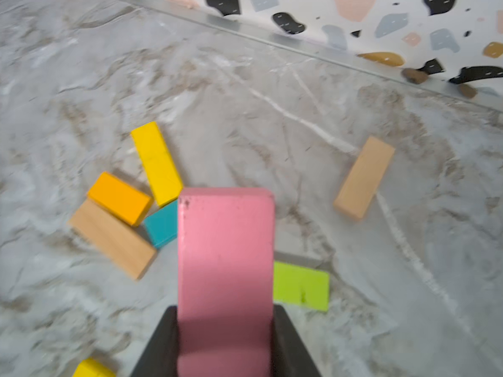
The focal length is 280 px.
The estimate for the length of the plain wood block at pixel column 97, row 226 is 3.5 inches.
The plain wood block at pixel column 97, row 226 and the blue block at pixel column 162, row 222 are 2.5 inches apart.
Between the pink block at pixel column 224, row 217 and the plain wood block at pixel column 97, row 226, the one that lies farther from the camera is the plain wood block.
Relative to the camera, the green block at pixel column 300, row 284 sits at a depth of 10.0 inches.
